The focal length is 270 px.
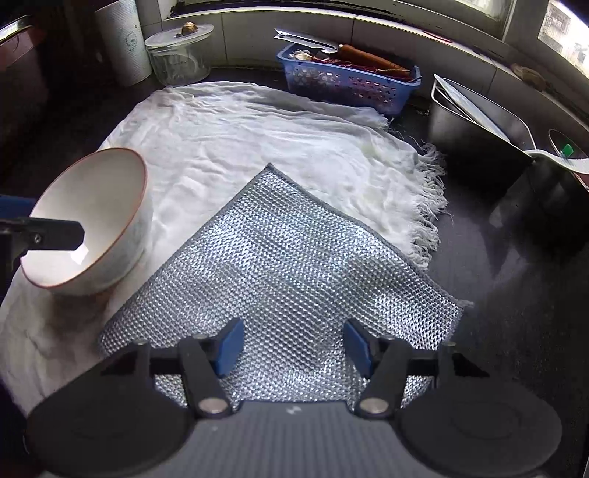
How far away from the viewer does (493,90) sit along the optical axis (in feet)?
0.790

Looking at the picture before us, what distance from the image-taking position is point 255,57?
0.332 metres

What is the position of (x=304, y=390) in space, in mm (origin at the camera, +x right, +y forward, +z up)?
(6, 143, -73)

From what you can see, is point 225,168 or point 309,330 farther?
point 225,168

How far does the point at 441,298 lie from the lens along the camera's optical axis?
6.51 inches

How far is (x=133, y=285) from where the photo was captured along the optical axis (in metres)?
0.170

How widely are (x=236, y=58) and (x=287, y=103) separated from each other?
6.93 inches

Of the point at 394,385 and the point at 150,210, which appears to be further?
the point at 150,210

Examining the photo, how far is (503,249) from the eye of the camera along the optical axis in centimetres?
19.2

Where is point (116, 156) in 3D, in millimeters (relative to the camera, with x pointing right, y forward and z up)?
(-128, 158, 75)

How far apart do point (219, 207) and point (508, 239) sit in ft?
0.841

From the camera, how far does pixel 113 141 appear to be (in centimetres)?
25.8

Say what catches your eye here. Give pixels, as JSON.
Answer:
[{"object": "limp mesh cloth", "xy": [294, 257]}]

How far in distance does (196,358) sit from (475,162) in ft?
0.952

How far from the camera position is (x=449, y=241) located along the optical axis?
0.635 feet

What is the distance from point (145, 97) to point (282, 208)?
316mm

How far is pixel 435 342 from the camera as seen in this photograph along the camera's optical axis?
15.2 centimetres

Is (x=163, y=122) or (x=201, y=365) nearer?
(x=201, y=365)
